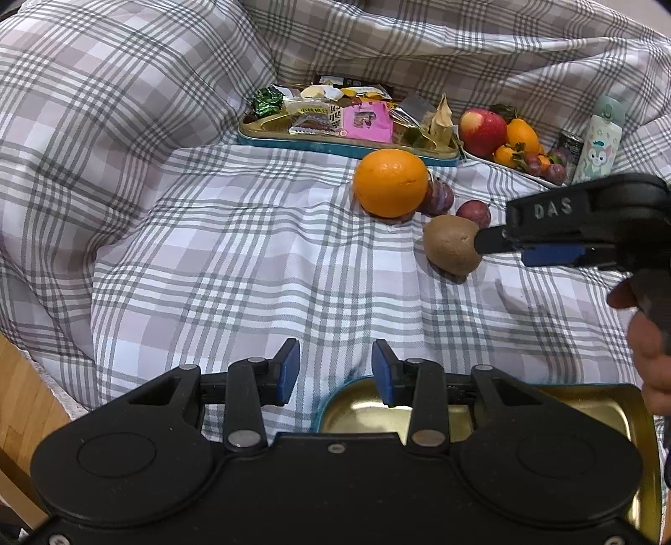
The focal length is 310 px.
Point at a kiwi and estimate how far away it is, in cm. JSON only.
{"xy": [448, 235], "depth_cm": 24.2}
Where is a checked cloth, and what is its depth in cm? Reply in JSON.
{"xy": [157, 245], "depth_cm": 25.7}
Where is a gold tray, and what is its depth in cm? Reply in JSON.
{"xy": [355, 409], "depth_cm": 20.0}
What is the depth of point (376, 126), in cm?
37.7
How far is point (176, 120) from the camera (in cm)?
29.7
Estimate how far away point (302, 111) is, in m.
0.360
